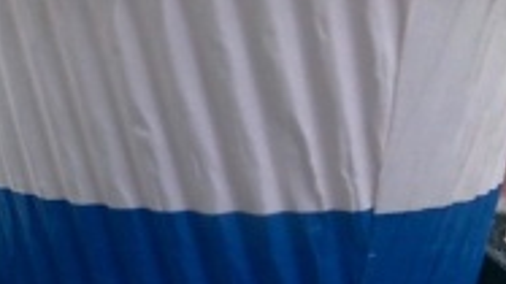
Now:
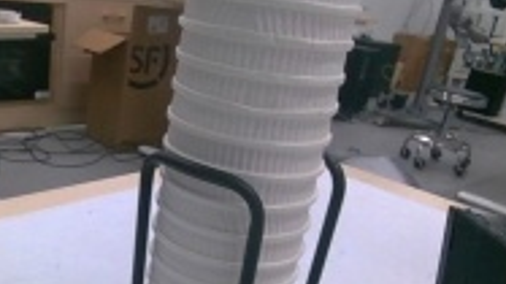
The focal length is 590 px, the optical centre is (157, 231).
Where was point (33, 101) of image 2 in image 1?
out of view
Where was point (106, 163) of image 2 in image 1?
out of view
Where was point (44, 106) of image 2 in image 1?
out of view
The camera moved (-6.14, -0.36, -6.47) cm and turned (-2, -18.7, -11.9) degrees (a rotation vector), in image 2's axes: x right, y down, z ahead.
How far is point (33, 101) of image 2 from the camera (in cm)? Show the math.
Match in image 1: out of view, so can't triangulate
Depth by eye ≈ 288.2 cm
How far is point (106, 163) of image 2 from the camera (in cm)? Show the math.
Match in image 1: out of view, so can't triangulate
Depth by eye ≈ 262.4 cm
